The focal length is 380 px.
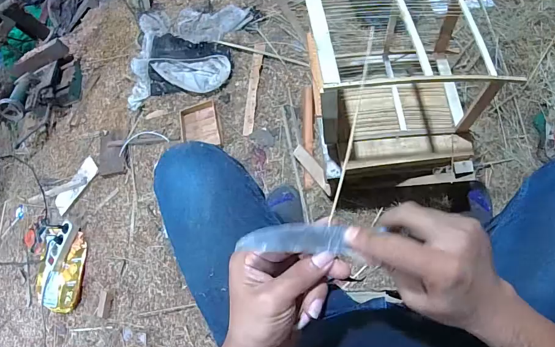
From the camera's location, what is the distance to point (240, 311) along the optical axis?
289 millimetres

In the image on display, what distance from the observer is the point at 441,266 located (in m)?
0.24

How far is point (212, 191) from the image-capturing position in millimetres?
517

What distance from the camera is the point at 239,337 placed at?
11.17 inches

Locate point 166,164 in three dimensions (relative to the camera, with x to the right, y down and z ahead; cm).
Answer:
(-16.5, -1.8, 55.0)

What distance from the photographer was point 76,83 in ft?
4.04

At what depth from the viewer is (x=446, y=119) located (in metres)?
0.76

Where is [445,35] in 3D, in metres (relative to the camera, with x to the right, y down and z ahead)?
(0.369, -0.333, 0.764)

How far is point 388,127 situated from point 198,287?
0.49 meters

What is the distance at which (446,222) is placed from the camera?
0.864 feet

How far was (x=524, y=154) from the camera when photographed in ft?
3.01

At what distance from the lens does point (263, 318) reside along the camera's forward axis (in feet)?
0.89

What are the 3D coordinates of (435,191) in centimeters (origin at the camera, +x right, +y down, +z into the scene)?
(38.7, 3.4, 87.7)
